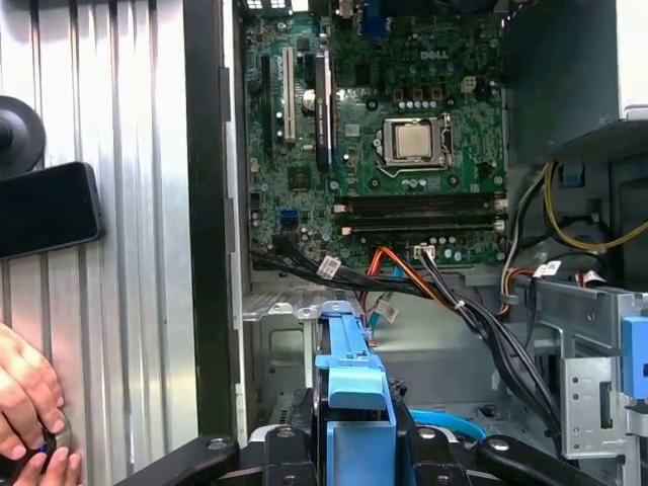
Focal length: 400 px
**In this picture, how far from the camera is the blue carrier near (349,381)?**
12.6 centimeters

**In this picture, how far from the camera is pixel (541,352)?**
38.4 centimeters

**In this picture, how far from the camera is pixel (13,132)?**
39.2 centimeters

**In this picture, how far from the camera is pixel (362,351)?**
16.7 centimeters

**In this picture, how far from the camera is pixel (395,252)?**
37.0 centimeters

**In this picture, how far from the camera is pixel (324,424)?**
12.8 centimeters

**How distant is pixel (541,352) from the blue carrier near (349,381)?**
33.3 centimeters

